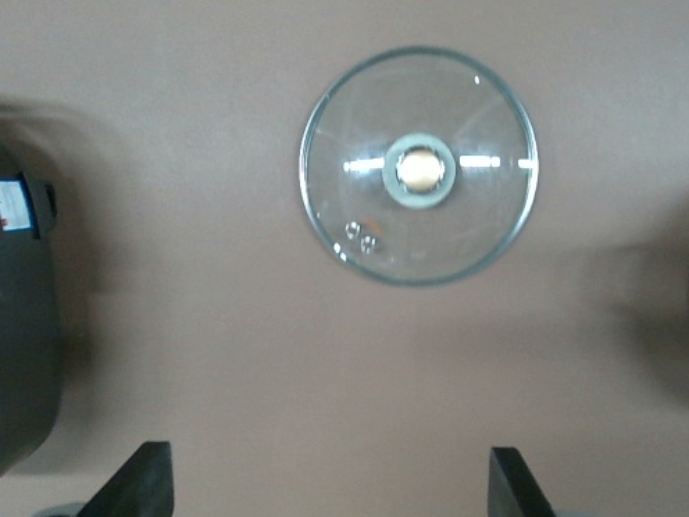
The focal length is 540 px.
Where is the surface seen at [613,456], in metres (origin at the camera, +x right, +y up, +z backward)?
(0.298, -0.219, -0.575)

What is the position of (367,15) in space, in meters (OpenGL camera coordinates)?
(0.023, 0.239, -0.536)

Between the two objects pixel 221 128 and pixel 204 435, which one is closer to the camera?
pixel 221 128

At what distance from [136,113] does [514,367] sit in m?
0.48

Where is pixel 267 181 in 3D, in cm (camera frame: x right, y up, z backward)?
(-7.9, 7.9, -56.4)

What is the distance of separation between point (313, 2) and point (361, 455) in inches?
18.87

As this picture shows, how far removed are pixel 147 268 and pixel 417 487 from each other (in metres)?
0.38

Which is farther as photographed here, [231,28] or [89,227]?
[89,227]

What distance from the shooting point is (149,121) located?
0.56m

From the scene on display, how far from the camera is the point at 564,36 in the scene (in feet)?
1.72

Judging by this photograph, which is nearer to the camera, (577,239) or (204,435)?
(577,239)

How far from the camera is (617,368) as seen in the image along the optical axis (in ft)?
1.85

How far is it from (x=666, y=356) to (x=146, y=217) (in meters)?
0.57

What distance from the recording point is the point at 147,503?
0.442 feet

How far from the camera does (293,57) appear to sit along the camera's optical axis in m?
0.55

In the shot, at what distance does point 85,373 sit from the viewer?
1.984ft

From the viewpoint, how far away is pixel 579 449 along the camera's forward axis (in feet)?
1.89

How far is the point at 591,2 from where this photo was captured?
0.52 metres

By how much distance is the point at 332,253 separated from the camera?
0.57 metres

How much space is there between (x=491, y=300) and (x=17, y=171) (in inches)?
18.89

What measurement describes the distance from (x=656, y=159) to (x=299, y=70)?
37.2cm
